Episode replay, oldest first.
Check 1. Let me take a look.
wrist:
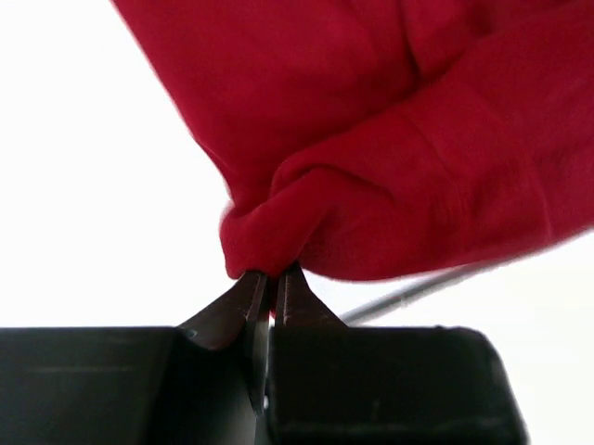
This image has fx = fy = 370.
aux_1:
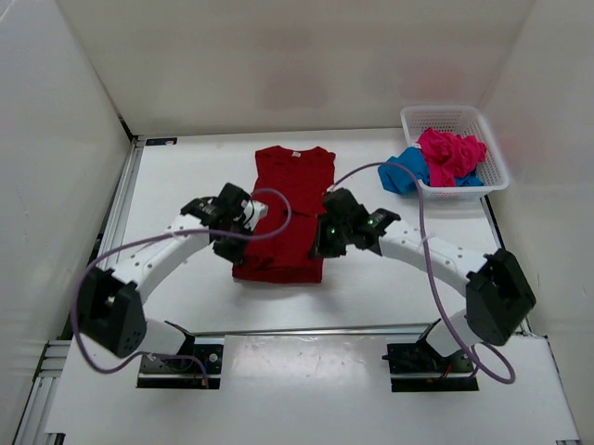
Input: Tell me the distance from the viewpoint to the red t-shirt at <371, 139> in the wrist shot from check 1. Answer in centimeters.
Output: 15.1 centimetres.
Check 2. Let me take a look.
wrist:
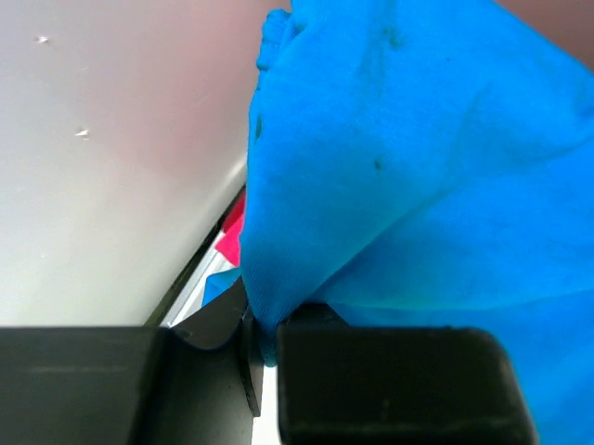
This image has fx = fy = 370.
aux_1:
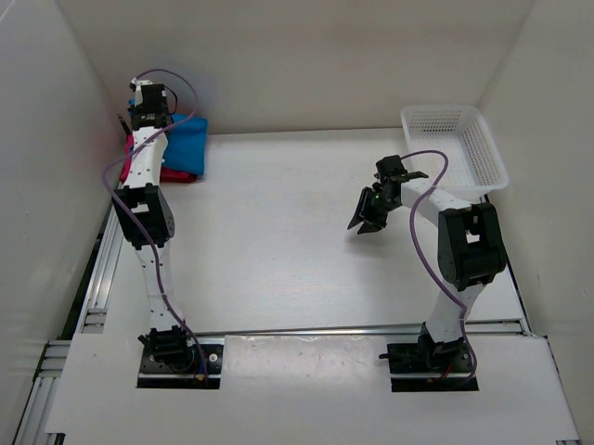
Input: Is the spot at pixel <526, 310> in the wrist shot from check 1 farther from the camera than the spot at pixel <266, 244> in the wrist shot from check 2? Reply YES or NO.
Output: YES.
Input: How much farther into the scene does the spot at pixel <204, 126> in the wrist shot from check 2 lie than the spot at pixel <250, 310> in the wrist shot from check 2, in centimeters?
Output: 20.8 centimetres.
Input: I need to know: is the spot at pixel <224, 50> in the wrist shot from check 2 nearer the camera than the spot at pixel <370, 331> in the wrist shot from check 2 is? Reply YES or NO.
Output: NO.
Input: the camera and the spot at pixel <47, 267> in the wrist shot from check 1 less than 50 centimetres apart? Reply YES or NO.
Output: YES.
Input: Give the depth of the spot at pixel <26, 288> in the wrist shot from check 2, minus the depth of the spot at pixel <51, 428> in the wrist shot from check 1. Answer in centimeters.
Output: 24.4 centimetres.
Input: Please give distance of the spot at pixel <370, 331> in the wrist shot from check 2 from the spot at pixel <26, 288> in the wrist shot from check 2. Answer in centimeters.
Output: 31.9 centimetres.
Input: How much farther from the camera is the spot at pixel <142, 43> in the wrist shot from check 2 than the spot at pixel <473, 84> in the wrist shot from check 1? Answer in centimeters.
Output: 6.2 centimetres.
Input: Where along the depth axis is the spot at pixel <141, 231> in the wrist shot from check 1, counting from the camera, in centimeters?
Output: 23.8 centimetres.
